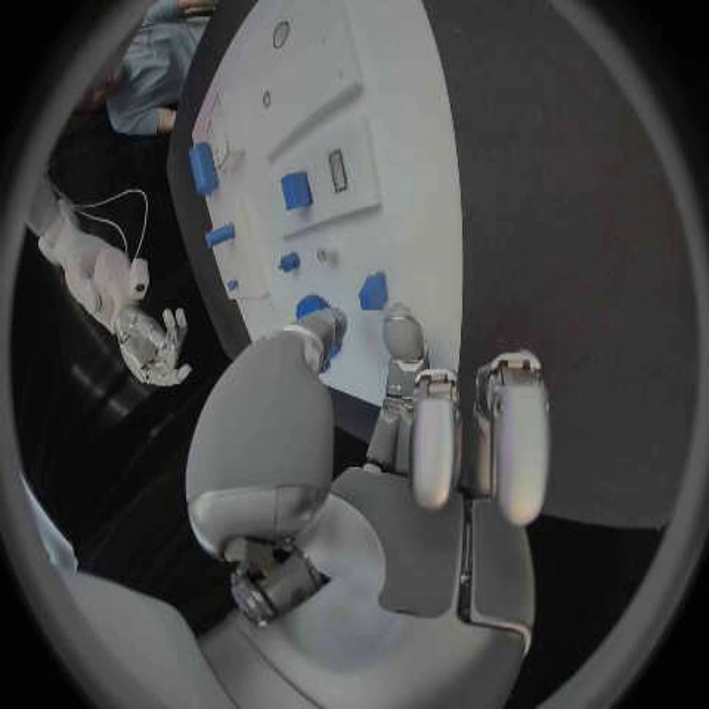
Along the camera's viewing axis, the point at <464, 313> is 4.9 in out.
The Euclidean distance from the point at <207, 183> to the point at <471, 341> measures 13.8 in.
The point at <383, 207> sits 4.7 in from the camera.
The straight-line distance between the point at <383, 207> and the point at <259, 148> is 5.8 in.
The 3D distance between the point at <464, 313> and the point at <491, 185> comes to 2.7 in.
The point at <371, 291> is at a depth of 5.3 in.
